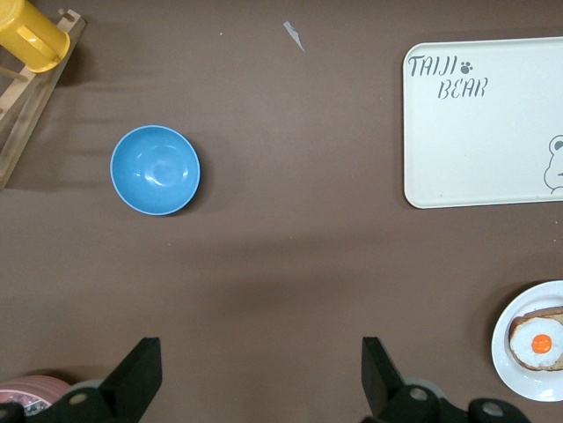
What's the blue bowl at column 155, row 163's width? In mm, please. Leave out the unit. 133
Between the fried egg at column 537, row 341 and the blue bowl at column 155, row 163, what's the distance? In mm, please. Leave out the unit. 718
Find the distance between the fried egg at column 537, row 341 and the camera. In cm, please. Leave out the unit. 59.1
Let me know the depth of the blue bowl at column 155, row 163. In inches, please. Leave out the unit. 21.5
